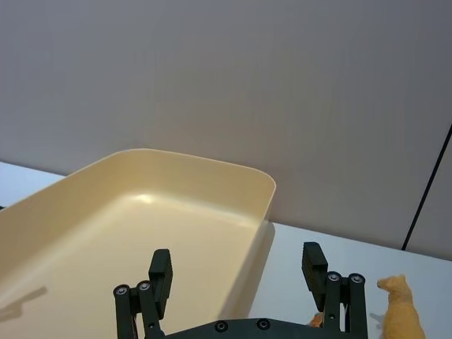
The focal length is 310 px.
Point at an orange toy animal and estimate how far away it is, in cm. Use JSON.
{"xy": [402, 323], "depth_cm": 25.4}
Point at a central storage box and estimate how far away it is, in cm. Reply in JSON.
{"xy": [199, 161], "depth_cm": 44.5}
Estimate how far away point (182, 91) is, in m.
0.41
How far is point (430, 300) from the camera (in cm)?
35.0
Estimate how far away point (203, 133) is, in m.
0.44
